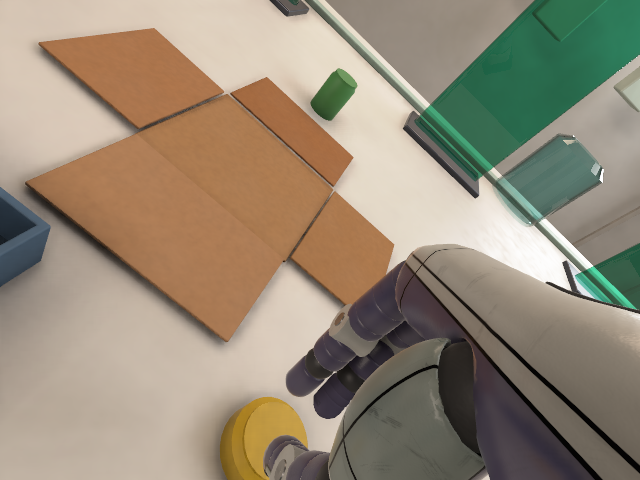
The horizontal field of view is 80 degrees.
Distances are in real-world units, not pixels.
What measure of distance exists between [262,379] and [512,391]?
183 mm

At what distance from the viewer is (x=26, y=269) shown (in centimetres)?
17.9

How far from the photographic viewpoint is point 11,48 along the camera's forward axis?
0.248 metres

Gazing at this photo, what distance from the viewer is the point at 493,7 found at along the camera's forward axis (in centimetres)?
201.2

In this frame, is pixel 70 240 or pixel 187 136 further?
pixel 187 136

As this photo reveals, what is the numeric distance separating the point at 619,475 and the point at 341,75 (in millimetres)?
461

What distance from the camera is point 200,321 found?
21.4 cm

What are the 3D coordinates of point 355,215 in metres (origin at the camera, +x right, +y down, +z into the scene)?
(0.035, -0.024, 0.380)

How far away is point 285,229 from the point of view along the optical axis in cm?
30.7

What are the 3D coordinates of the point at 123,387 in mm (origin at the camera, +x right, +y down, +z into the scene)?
(-91, 69, 177)

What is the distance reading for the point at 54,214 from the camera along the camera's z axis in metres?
0.203

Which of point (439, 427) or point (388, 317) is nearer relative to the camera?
point (439, 427)

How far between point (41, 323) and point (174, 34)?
318 millimetres

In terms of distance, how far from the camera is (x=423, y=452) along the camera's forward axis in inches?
2.94

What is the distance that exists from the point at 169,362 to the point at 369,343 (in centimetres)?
10.9

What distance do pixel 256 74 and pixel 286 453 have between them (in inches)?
16.04

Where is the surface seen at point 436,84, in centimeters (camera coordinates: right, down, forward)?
(70.2, -93.6, 229.0)

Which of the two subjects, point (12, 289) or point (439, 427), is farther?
point (12, 289)

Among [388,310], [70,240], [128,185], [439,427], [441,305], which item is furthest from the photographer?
[128,185]

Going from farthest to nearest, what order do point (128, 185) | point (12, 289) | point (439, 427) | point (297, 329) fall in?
point (297, 329), point (128, 185), point (12, 289), point (439, 427)

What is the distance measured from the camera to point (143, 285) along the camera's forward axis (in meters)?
0.211

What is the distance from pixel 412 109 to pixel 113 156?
2.086 feet

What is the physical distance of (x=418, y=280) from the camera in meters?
0.111
